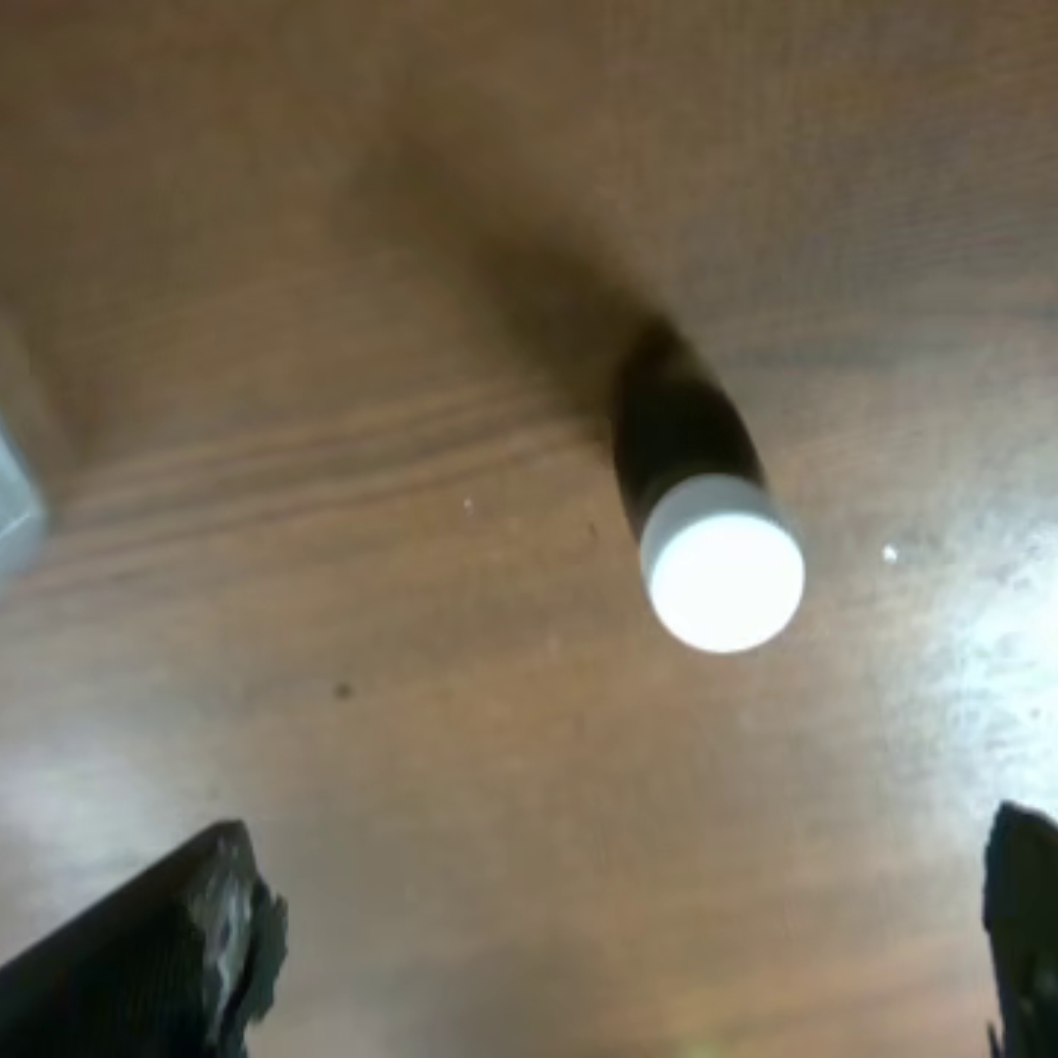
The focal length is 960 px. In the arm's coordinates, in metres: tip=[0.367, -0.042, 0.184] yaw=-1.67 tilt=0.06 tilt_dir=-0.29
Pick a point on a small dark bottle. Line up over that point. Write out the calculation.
Small dark bottle: pixel (703, 527)
Where the gripper would land: (581, 402)
Offset right in the picture ≈ 0.022 m
Offset up in the picture ≈ 0.003 m
Picture right, in the arm's axes = (cos(yaw), sin(yaw)) = (cos(-1.67), sin(-1.67)) = (-0.099, -0.995)
Picture up, in the arm's axes = (-sin(yaw), cos(yaw)) = (0.995, -0.099)
Move = offset right × picture right + offset up × picture up = 0.022 × (-0.099, -0.995) + 0.003 × (0.995, -0.099) = (0.001, -0.022) m
Target = tip + move = (0.367, -0.042) + (0.001, -0.022) = (0.368, -0.064) m
Distance to move = √(0.001² + (-0.022)²) = 0.022 m
Already lined up (within 0.02 m)? 0.022 ≥ 0.02, so no
